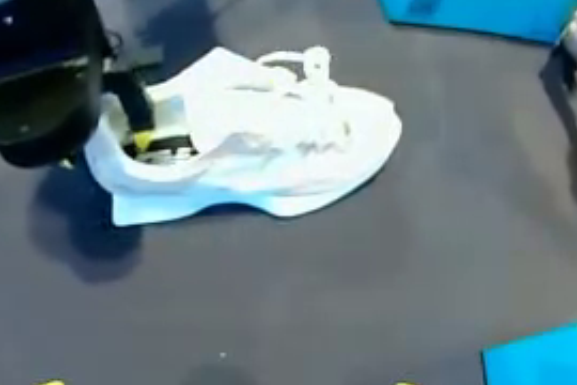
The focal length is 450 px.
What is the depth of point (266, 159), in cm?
35.2
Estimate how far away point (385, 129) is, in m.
0.385
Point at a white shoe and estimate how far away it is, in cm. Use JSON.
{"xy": [283, 142], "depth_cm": 33.9}
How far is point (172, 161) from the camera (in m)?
0.365
